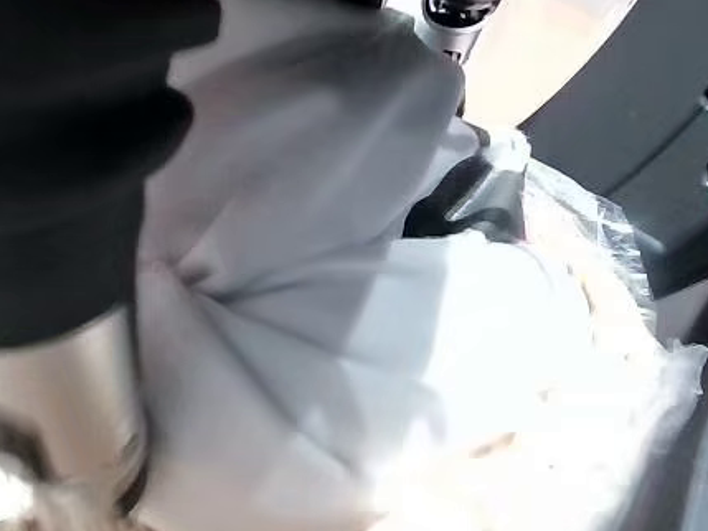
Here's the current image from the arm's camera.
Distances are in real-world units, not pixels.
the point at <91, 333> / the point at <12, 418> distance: 20 millimetres
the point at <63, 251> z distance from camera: 61 millimetres
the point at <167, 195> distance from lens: 92 millimetres
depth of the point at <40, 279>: 61 millimetres
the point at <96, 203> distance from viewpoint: 59 millimetres
